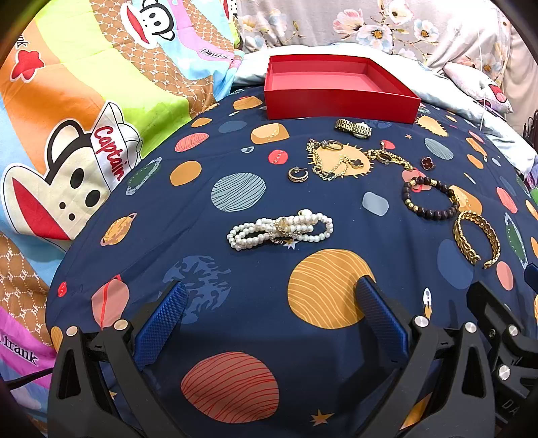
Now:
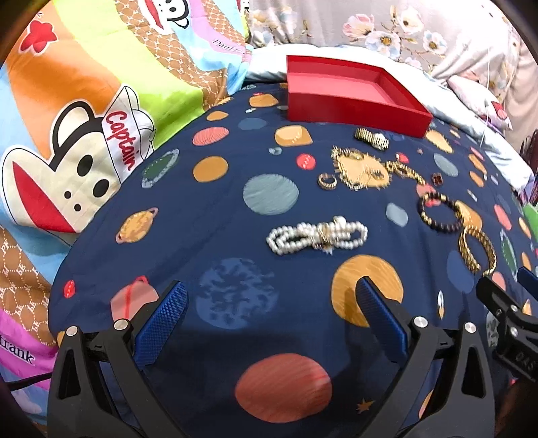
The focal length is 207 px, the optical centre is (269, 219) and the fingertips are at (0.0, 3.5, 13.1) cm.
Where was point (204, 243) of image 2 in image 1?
[171, 243]
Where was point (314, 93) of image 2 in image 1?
[292, 89]
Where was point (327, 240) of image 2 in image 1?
[286, 233]
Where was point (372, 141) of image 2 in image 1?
[353, 130]
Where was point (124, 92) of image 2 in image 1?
[109, 108]
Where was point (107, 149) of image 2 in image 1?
[96, 162]
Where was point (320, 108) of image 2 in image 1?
[299, 104]
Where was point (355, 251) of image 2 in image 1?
[321, 244]
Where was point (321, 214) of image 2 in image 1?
[288, 208]
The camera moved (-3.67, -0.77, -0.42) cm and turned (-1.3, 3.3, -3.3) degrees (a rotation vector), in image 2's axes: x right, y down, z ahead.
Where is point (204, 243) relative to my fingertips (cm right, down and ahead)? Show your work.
In image 1: (171, 243)
Lens distortion: too large to triangulate
Estimated depth ≈ 14.5 cm
Right of the camera = (x - centre x) · depth / focal length = (204 - 269) · 14.5 / 207 = -4.6 cm
Down from the camera = (y - centre y) · depth / focal length = (243 - 219) · 14.5 / 207 = 1.7 cm
From the fingertips = (right, down, depth) - fingertips = (-4.6, 1.7, 14.5) - (0.0, 3.5, 13.1) = (-4.6, -1.8, 1.4) cm
Between the fingers? no
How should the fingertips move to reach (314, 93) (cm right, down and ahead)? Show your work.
In image 1: (292, 89)
Lens distortion: too large to triangulate
Estimated depth ≈ 23.6 cm
Right of the camera ≈ 6.1 cm
Down from the camera ≈ -16.7 cm
From the fingertips = (right, down, depth) - fingertips = (6.1, -16.7, 23.6) - (0.0, 3.5, 13.1) = (6.1, -20.2, 10.5) cm
Between the fingers? no
